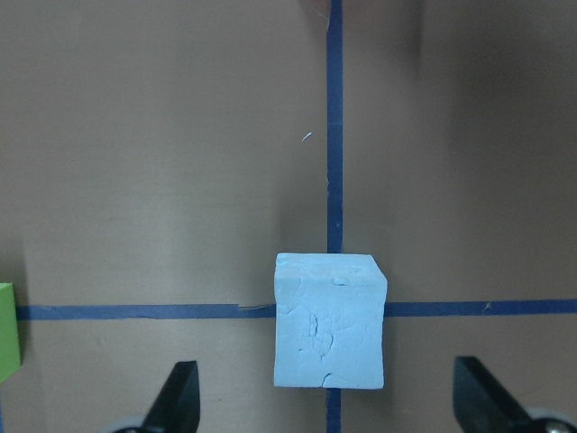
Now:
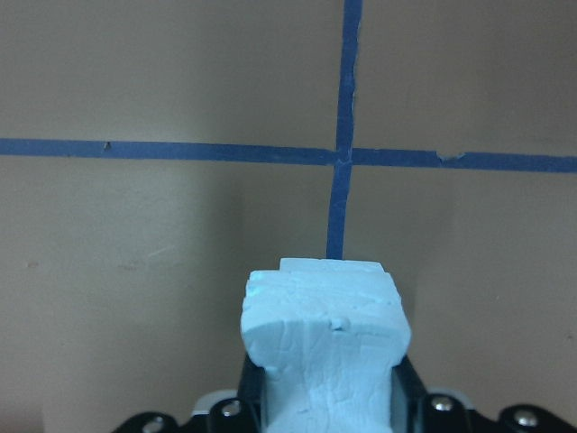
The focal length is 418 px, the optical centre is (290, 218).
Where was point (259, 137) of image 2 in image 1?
out of view
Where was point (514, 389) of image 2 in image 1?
out of view
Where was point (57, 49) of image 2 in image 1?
[452, 226]
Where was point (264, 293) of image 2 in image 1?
moved
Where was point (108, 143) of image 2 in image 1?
[489, 303]
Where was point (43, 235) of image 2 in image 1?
[421, 383]
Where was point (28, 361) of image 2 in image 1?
out of view
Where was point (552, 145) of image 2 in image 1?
out of view
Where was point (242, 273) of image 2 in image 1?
out of view
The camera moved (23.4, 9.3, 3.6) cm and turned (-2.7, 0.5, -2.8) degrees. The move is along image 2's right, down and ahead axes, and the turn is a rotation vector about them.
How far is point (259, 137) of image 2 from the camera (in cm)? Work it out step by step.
Same point in image 1: out of view, so can't triangulate
Depth by eye ≈ 24.3 cm
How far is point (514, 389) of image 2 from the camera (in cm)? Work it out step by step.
Same point in image 1: out of view, so can't triangulate
Depth by eye ≈ 27.1 cm
